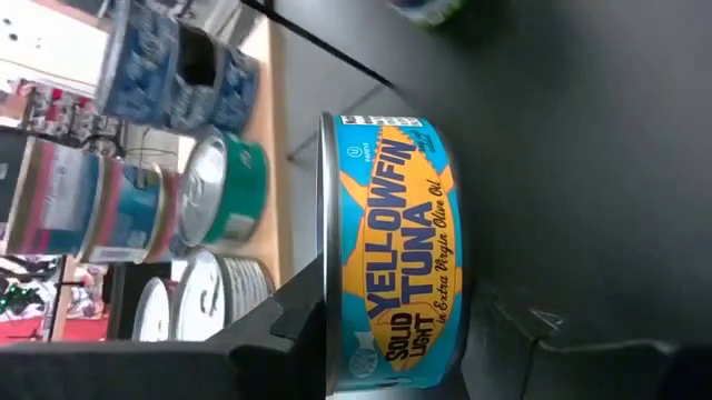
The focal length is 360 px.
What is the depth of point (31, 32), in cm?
417.1
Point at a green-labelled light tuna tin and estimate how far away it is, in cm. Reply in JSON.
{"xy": [224, 189], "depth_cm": 23.1}
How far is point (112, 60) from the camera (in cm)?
23.1
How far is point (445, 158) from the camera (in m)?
0.09
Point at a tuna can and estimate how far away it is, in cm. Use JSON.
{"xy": [389, 229], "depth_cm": 7.7}
